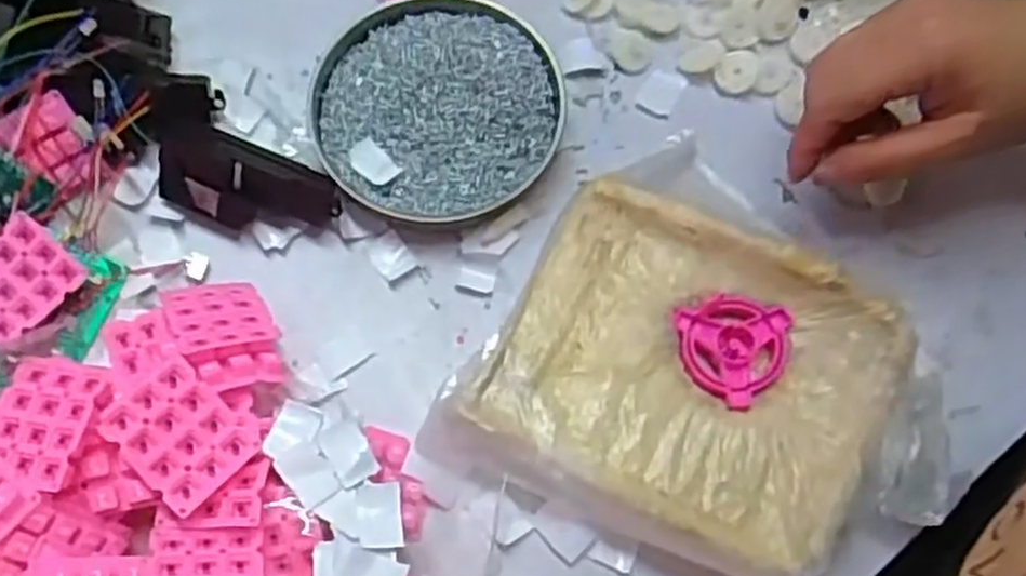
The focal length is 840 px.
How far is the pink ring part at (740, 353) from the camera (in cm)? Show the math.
Edges: (676, 351), (792, 351)
True size ≈ 5.7 cm
Apparent size = 792 − 676 = 116 px
Distance from the camera = focal length × true size / apparent size = 840 × 5.7 / 116 = 41.3 cm
